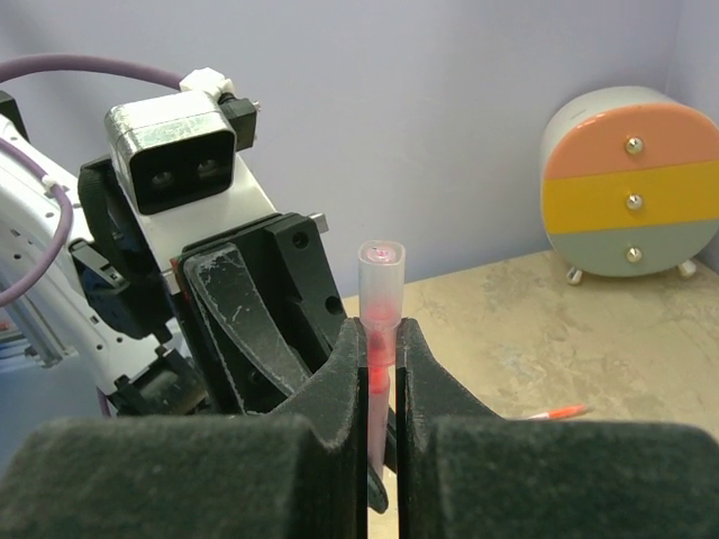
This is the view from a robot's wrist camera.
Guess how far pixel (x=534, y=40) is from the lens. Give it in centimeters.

Pixel (x=534, y=40) sits about 69.1 centimeters away.

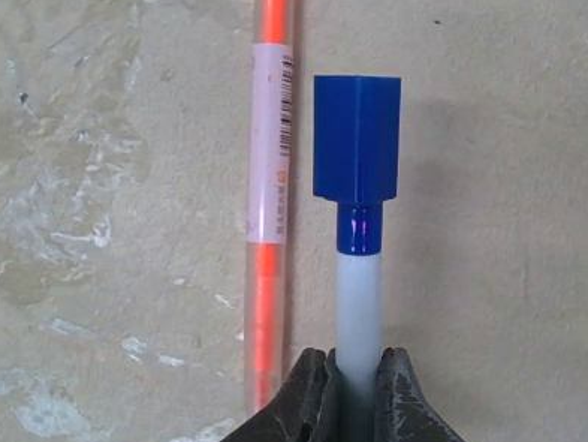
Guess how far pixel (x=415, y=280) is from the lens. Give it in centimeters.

Pixel (x=415, y=280) sits about 16.4 centimeters away.

